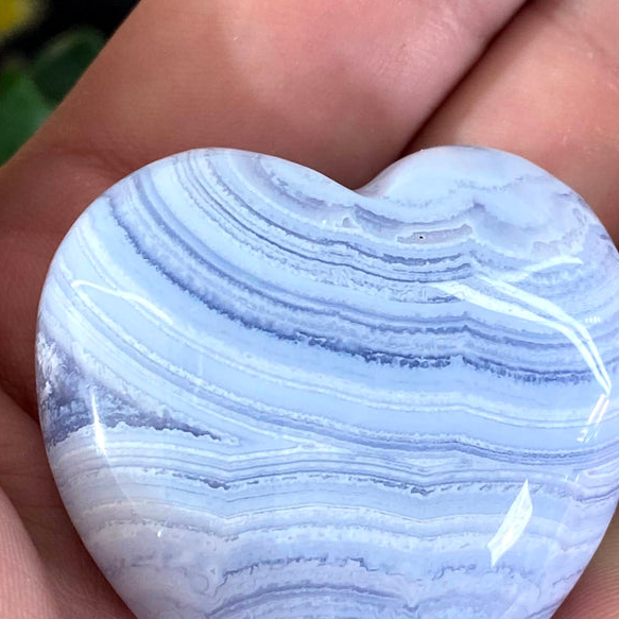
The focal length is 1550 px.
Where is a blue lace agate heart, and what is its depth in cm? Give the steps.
Pixel: (339, 418)
Edges: (41, 329), (615, 503)
Size in pixels = sqrt((615 - 41)^2 + (503 - 329)^2) = 600 px
Real size: about 4.6 cm
Depth = focal length * real size / size in pixels = 1550 * 4.6 / 600 = 11.9 cm
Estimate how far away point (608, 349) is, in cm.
12.3
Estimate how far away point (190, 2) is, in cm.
14.3
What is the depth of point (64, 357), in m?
0.120
